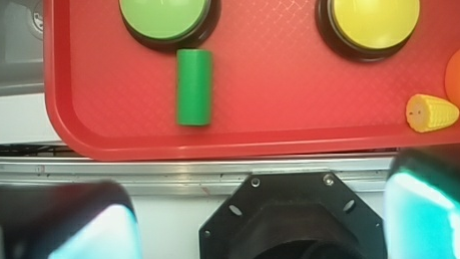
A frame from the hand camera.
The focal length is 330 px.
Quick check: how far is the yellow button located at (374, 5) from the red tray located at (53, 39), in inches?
Just about 11.0 in.
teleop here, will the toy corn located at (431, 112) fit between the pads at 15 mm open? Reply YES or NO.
NO
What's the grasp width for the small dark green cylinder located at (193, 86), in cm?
Looks like 2.8 cm.
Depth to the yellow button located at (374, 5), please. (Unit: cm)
The depth is 26.6 cm.
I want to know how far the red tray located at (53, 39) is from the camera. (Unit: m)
The depth is 0.288 m.
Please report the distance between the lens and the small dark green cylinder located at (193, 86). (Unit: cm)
The camera is 26.8 cm from the small dark green cylinder located at (193, 86).
